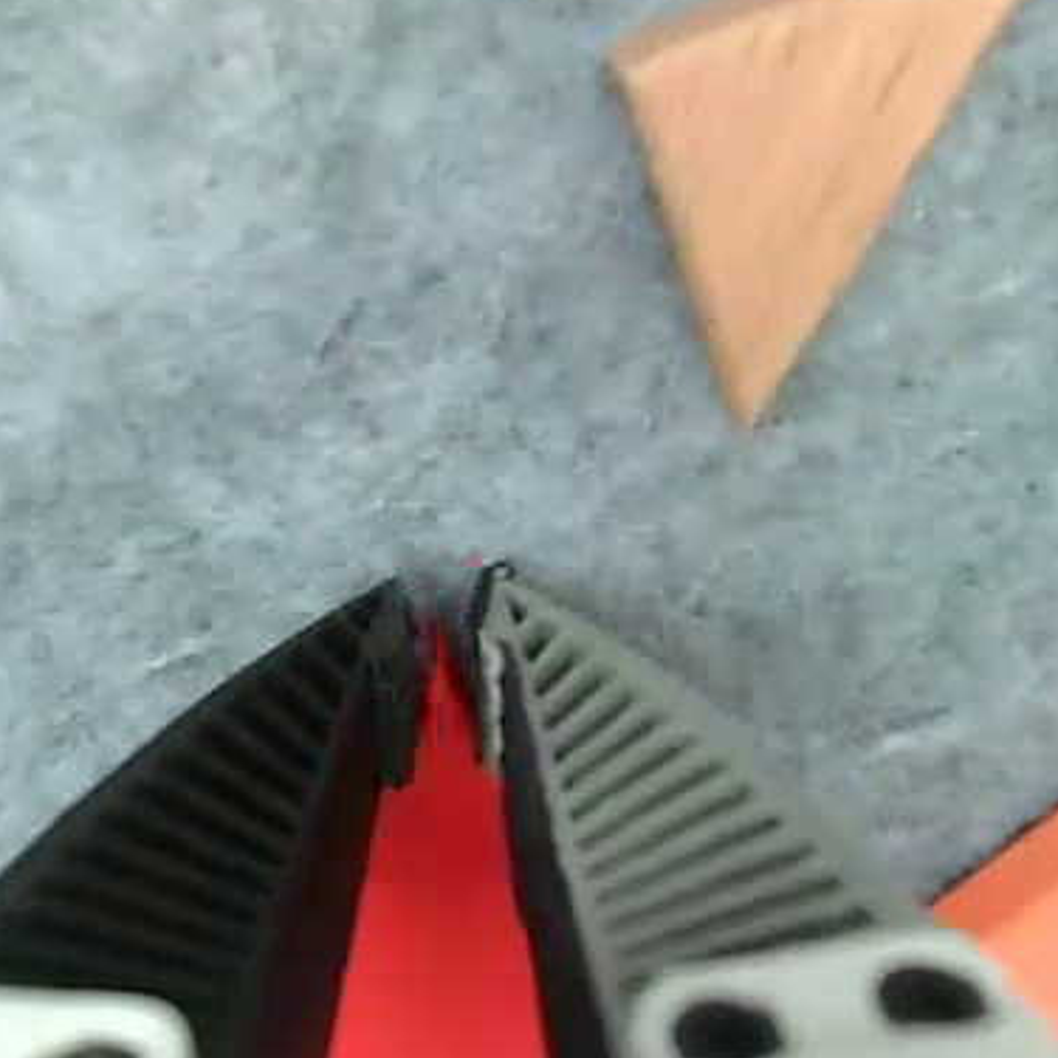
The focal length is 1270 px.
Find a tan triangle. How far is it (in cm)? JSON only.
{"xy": [794, 100], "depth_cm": 9.2}
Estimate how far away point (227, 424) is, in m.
0.112
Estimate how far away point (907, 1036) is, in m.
0.071
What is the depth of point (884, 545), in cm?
12.6
